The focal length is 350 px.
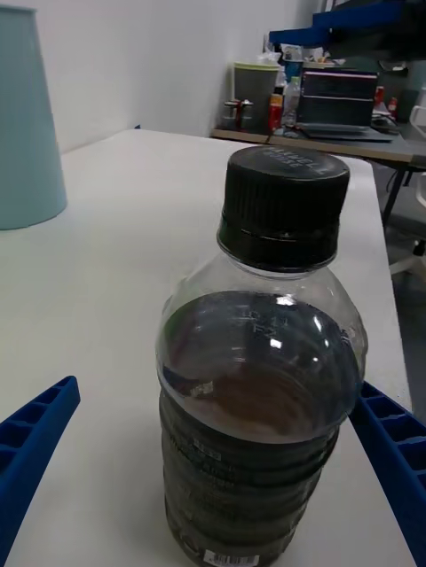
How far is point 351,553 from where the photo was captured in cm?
17.0

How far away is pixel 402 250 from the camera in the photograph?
205.8cm

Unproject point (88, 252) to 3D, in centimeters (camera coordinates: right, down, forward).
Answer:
(-14.1, -3.8, 39.8)

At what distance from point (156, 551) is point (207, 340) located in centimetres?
13.6

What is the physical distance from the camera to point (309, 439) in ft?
0.318

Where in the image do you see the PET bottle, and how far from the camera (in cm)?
(262, 371), 9.1 cm

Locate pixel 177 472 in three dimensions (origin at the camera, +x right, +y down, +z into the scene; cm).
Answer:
(-1.3, 6.8, 12.6)

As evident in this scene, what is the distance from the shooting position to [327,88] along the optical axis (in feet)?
4.958

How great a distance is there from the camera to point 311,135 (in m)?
1.461

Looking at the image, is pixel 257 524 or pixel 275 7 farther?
pixel 275 7

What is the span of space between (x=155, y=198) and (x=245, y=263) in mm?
479

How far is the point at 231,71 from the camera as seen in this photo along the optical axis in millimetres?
1507

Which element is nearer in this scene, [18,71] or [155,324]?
[155,324]

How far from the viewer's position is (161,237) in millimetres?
432

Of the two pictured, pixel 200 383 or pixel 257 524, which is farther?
pixel 257 524

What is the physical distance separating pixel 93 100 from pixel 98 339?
2.161 ft

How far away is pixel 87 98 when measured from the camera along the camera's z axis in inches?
28.49

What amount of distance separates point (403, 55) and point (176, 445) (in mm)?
558
